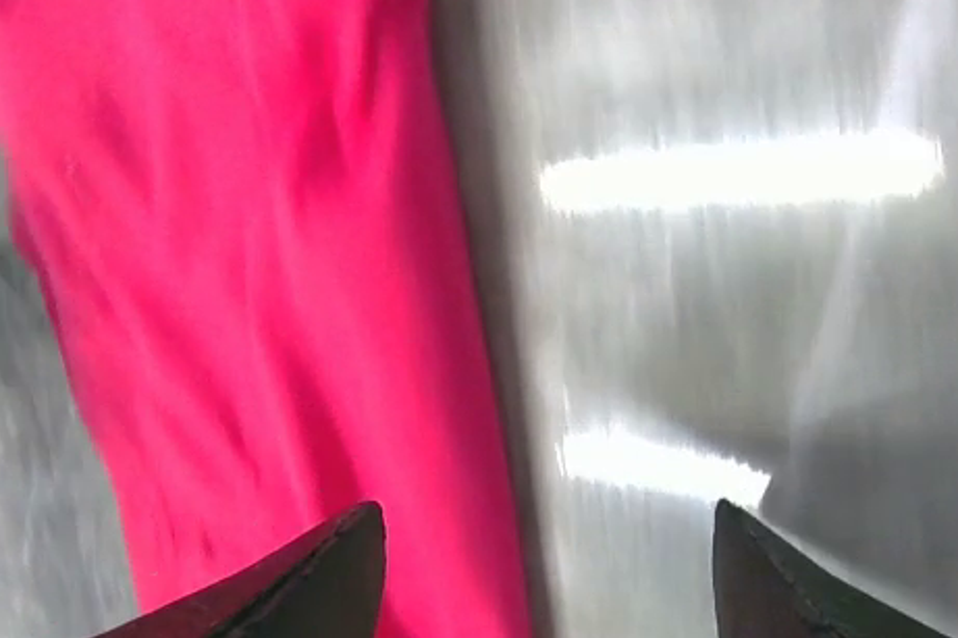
Laterally, the red cloth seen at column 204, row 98 lies away from the gripper tips by 8.5 centimetres to the left.
In the gripper's forward direction, the gap from the tips to the red cloth measures 10.4 centimetres.
